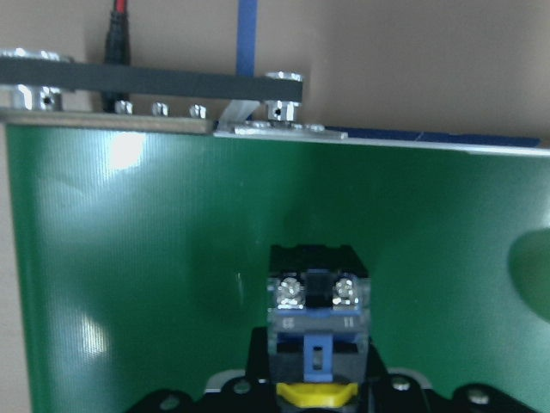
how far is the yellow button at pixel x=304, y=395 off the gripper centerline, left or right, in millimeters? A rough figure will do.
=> left 4 mm
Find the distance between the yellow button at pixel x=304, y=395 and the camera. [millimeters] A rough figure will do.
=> ~120 mm
